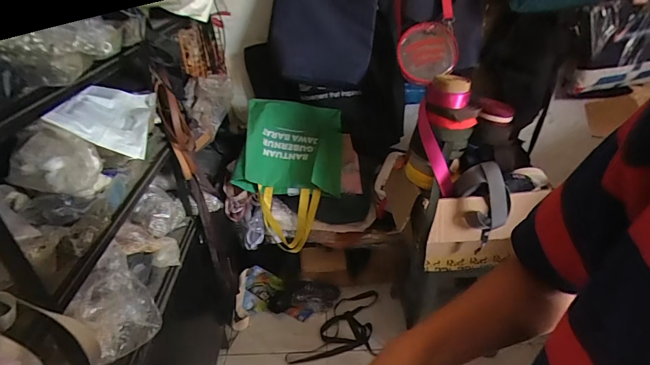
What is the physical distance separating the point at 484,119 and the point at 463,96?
107 mm

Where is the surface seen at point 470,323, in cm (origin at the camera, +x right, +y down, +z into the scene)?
(12.7, 12.3, 33.1)

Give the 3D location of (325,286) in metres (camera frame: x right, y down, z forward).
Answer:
(0.004, 0.449, 1.632)

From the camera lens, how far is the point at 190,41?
3.633ft

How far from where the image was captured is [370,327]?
1.533 m

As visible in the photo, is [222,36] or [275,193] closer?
[222,36]

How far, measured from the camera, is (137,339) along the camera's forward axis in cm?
76.5

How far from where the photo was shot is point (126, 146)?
0.709 metres

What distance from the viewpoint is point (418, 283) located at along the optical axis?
1.128 m

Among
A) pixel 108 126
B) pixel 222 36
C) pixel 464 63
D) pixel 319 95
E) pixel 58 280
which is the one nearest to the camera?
pixel 58 280

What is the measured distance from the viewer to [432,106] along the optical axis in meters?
1.010

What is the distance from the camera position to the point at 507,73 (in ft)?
4.622

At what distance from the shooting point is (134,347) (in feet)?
2.499

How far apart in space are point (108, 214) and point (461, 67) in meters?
1.195

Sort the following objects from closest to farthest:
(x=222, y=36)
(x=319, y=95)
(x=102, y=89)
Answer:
(x=102, y=89) < (x=222, y=36) < (x=319, y=95)

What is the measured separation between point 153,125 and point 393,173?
2.316ft

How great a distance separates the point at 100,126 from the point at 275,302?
3.696ft

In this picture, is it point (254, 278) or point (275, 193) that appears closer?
point (275, 193)

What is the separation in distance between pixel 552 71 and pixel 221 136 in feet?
4.181

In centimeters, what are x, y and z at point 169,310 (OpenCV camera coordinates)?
(-55.6, 45.8, 135.3)

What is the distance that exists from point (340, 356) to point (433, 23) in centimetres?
128.4

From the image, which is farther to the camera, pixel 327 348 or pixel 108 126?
pixel 327 348

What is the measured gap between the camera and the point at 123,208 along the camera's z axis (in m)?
0.781
